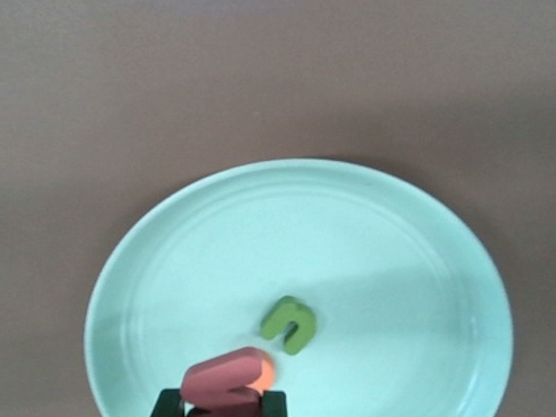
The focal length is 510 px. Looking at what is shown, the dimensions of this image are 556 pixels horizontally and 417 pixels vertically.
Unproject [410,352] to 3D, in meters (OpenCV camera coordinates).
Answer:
(0.066, 0.072, 0.254)

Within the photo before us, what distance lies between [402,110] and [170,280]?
13.2 centimetres

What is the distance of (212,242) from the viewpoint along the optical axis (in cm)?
23.8

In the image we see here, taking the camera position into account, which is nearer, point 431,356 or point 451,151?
point 451,151

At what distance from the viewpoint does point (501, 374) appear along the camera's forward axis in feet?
0.768

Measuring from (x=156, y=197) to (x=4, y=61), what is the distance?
3.47 inches

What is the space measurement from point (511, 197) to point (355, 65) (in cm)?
9.4

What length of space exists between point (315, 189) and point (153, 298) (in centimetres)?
9.6

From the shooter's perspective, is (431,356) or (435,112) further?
(431,356)

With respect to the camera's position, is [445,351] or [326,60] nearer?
[326,60]

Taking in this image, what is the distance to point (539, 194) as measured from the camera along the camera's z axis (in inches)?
9.31

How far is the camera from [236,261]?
0.241m

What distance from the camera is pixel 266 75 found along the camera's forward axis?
223mm

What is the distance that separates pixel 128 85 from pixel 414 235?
0.472 feet

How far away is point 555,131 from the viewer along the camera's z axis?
229 millimetres

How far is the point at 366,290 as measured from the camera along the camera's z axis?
9.65 inches

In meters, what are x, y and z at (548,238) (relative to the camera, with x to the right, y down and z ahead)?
(0.127, 0.014, 0.242)

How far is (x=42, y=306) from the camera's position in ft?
0.840

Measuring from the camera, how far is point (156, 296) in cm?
24.6

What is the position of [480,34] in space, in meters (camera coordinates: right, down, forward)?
(0.084, -0.072, 0.218)

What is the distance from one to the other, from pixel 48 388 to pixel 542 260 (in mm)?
265
